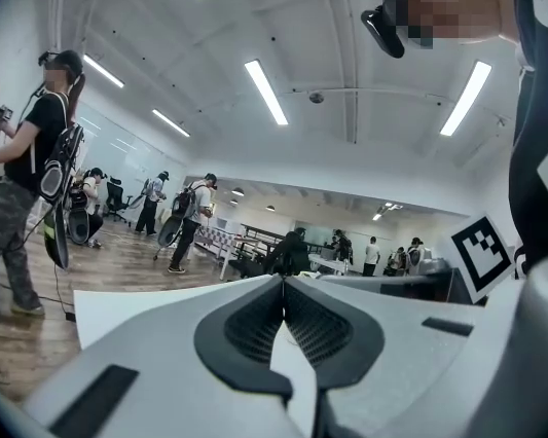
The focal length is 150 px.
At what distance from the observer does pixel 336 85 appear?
1.93 metres

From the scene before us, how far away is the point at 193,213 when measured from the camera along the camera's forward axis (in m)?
2.25

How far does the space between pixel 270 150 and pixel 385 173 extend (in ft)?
9.01

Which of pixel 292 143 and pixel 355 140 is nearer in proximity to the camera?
pixel 355 140

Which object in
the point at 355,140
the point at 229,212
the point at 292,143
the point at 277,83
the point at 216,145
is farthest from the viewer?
the point at 229,212

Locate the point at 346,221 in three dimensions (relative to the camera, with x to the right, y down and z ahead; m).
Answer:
(2.253, 0.109, 4.506)

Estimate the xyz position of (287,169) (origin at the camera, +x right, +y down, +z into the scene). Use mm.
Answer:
(309, -1171, 3493)

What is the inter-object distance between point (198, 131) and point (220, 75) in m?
2.63

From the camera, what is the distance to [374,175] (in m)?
2.70

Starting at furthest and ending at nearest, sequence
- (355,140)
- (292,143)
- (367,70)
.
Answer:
(292,143), (355,140), (367,70)

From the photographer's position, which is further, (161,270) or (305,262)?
(305,262)

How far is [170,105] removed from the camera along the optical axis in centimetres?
325.4

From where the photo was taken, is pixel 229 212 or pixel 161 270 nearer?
pixel 161 270

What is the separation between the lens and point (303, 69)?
181.0 cm

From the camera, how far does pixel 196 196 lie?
86.74 inches

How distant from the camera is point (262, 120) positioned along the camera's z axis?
11.234 ft

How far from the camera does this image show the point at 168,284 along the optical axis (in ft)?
5.78

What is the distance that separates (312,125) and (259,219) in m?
3.35

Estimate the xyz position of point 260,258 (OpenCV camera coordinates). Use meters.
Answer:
(-0.223, 0.660, 2.556)

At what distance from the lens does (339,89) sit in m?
1.49

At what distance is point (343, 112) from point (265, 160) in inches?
85.49

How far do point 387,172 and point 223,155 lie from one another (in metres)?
4.39

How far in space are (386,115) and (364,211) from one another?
3224 mm
